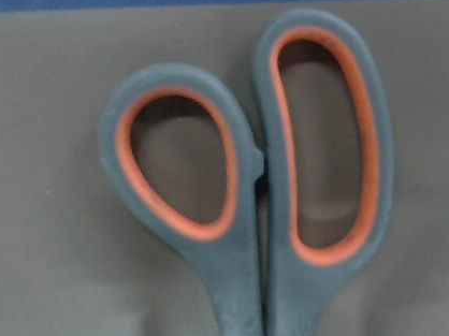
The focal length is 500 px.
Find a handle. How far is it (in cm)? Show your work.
Location: (305, 273)
Endpoints: (270, 197), (391, 190)
Apparent span = sqrt((391 - 270)^2 + (197 - 190)^2) = 121 px
Actual span ≈ 3.4 cm
Depth = focal length * actual span / apparent span = 500 * 3.4 / 121 = 14.0 cm
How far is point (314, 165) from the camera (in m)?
0.144
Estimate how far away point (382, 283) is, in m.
0.152
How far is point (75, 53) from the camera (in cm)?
13.8
